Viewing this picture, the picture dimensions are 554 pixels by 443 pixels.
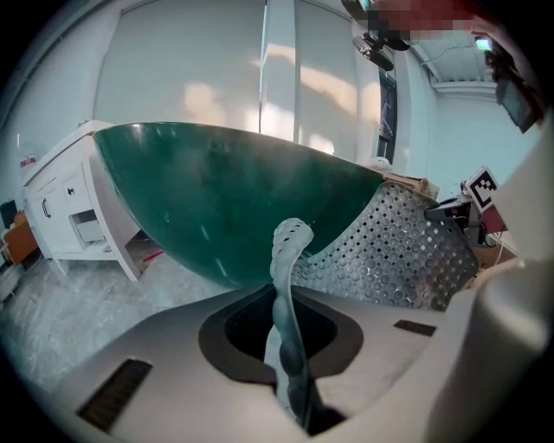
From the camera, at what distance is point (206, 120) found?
0.735 metres

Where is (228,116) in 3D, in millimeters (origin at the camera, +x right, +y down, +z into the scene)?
(-354, -770, 764)

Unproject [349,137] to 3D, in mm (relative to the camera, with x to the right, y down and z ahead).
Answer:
(720, -851, 1073)

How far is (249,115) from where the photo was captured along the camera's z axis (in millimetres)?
801

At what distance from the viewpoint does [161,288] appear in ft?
1.138

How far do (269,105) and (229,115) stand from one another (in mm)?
298

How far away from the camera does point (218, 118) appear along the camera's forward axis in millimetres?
753

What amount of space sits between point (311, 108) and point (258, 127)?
0.493 m

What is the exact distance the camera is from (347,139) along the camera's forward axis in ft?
3.555

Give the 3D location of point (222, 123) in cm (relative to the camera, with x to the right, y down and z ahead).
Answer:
(-39.2, -72.1, 77.8)

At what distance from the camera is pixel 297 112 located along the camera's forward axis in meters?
0.878

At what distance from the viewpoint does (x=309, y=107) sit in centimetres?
87.4

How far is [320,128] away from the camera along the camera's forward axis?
0.980 meters

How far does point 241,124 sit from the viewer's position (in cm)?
81.6
